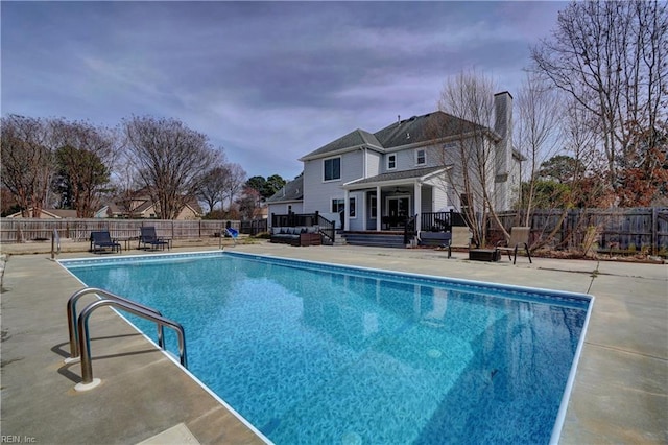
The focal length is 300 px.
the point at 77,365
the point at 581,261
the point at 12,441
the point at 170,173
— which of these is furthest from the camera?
the point at 170,173

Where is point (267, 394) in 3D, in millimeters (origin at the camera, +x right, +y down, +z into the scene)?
(-684, 1771, 3092)

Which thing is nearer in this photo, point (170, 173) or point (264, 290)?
point (264, 290)

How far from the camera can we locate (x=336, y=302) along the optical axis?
255 inches

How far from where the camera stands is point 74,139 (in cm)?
2230

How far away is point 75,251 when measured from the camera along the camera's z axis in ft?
43.7

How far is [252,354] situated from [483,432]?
2748 millimetres

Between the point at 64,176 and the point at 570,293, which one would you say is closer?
the point at 570,293

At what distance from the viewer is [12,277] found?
6871 mm

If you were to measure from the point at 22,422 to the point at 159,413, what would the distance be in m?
0.83

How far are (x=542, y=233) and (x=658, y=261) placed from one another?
3265 millimetres

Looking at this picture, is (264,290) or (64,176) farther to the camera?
(64,176)

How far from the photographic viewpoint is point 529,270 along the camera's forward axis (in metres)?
8.32

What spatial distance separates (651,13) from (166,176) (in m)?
31.1

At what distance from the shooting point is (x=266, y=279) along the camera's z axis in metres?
9.01

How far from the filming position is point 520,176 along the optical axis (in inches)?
486

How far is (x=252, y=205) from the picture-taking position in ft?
151

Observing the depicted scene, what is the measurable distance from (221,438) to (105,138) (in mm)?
28933

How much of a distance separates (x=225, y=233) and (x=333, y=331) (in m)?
21.0

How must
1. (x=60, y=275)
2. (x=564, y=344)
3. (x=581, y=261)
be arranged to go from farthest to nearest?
(x=581, y=261) > (x=60, y=275) > (x=564, y=344)

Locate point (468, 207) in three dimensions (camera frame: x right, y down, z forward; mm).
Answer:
(5958, -672, 13312)

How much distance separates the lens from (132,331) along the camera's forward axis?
3.56 m

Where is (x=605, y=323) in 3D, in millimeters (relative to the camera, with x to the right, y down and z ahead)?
(3549, 1315, 3912)
